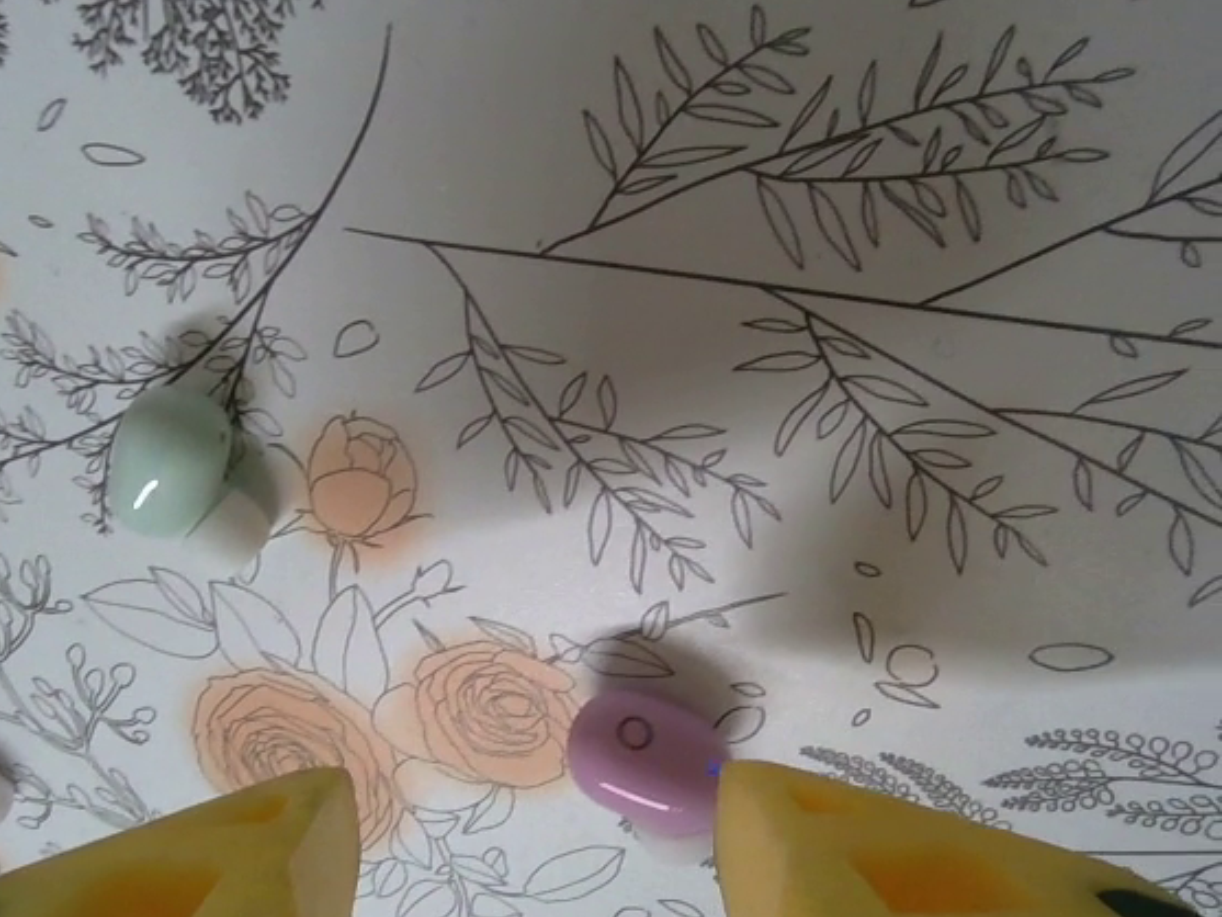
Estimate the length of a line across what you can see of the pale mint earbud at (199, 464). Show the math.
Real size ≈ 1.8 cm
Opposite edges: (171, 536), (221, 409)
Size in the image = √((221 − 171)² + (536 − 409)²) = 136 px
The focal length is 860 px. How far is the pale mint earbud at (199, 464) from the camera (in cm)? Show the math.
Depth = focal length × real size ÷ size in the image = 860 × 1.8 ÷ 136 = 11.4 cm
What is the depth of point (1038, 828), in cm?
10.5
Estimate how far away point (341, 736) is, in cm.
13.6
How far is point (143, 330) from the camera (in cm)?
11.7
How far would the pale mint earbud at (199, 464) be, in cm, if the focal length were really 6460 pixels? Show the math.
Depth = focal length × real size ÷ size in the image = 6460 × 1.8 ÷ 136 = 85.5 cm
